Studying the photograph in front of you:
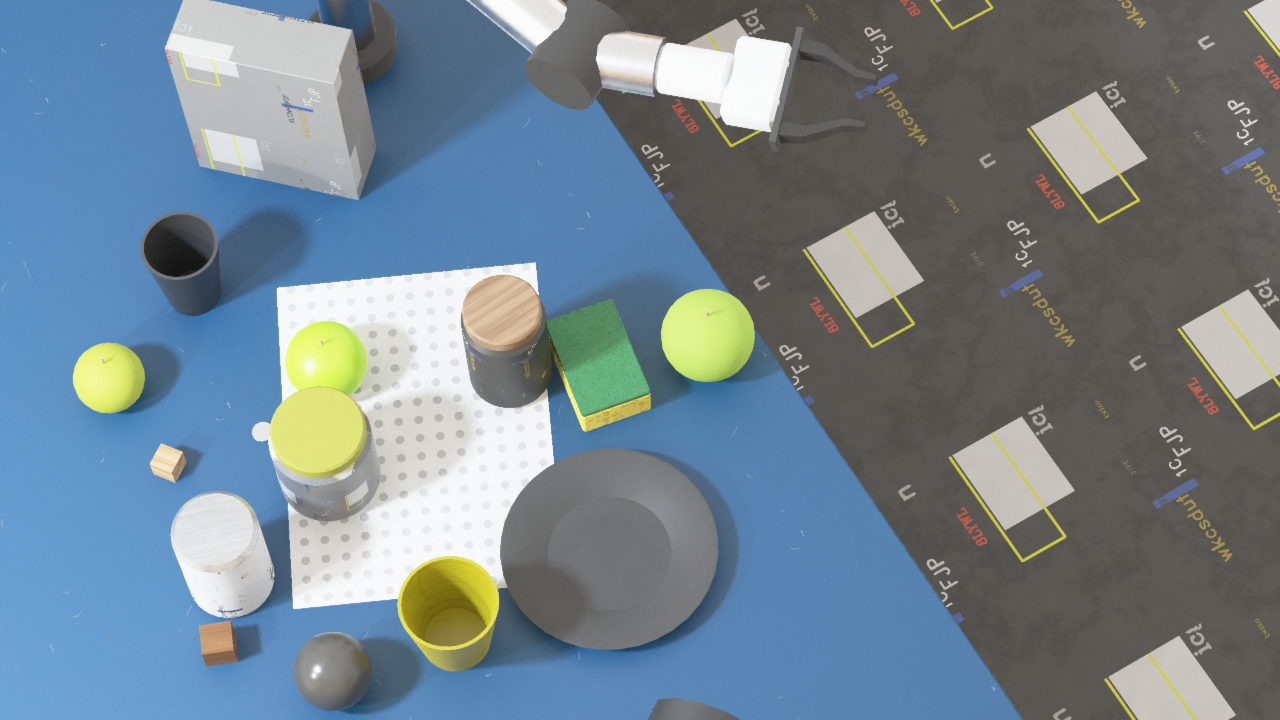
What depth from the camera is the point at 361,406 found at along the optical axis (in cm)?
294.6

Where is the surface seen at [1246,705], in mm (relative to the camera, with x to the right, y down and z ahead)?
(629, 359, 3445)

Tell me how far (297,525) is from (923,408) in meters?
0.940

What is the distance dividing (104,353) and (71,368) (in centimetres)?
7.1

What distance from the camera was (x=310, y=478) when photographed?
2.821m

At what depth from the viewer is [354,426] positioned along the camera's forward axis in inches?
111.18

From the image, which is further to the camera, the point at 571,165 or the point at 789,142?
the point at 571,165

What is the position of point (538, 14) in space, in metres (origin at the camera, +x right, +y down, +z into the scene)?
(-0.083, -0.283, 2.719)

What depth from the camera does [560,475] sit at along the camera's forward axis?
289.5 centimetres

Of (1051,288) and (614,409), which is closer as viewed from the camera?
(614,409)

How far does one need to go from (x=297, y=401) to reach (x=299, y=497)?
8.6 cm

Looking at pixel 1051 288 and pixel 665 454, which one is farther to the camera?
pixel 1051 288

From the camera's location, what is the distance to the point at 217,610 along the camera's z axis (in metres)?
2.843

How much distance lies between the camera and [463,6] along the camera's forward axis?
10.271 feet

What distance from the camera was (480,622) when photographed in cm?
284.7

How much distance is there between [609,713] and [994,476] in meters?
0.878

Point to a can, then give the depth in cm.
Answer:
(222, 554), 276.7 cm

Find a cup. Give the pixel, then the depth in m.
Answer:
(450, 611), 2.852 m

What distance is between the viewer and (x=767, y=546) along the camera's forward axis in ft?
9.432
